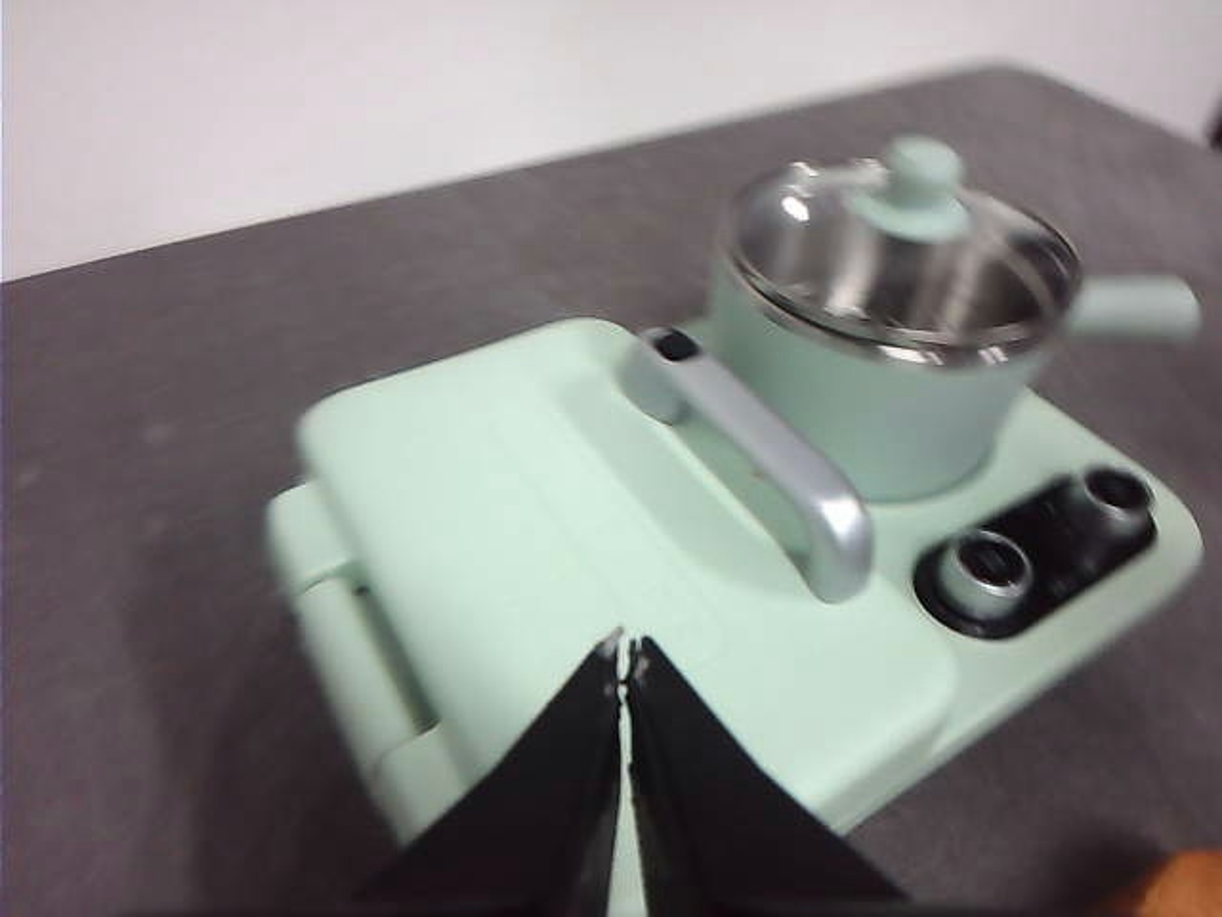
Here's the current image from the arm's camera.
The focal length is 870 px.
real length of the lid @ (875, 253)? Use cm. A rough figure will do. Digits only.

16

